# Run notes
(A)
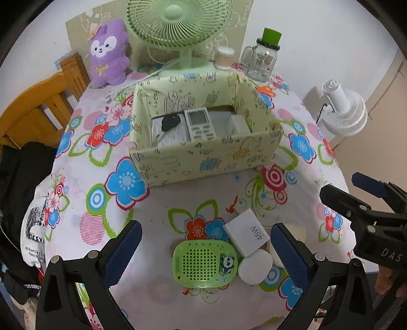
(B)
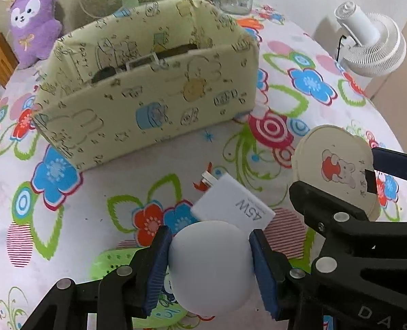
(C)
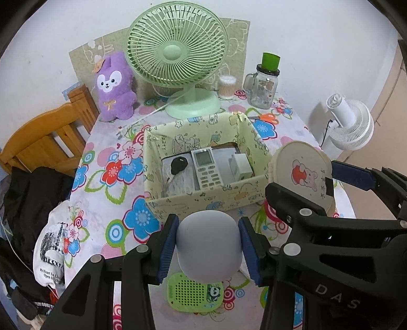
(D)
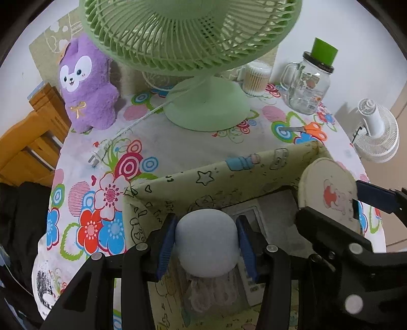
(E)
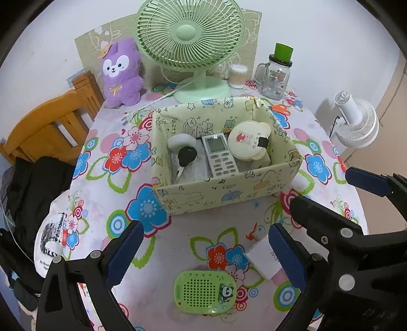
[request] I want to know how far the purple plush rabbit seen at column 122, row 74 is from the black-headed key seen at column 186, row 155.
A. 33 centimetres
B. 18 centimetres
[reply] A.
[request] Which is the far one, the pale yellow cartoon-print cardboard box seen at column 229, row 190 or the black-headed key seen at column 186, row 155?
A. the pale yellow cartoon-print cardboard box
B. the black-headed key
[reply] B.
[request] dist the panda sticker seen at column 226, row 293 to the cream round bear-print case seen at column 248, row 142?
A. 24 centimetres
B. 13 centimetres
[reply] A.
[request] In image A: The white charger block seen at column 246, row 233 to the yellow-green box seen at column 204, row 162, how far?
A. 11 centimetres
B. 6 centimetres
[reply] A.
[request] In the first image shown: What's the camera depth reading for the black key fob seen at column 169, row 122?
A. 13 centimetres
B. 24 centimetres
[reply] B.
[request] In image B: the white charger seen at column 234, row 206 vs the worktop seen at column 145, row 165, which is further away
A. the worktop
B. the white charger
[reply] A.
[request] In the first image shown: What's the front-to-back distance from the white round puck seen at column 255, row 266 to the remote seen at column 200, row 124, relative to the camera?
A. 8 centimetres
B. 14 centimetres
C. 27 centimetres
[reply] A.
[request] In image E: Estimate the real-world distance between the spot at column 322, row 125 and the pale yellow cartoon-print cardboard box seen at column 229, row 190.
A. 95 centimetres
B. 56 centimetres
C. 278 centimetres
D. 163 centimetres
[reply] A.
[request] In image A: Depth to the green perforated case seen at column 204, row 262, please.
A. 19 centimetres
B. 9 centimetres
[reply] A.
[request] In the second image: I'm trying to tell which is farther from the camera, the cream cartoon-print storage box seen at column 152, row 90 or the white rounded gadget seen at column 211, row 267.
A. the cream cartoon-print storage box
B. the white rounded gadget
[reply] A.
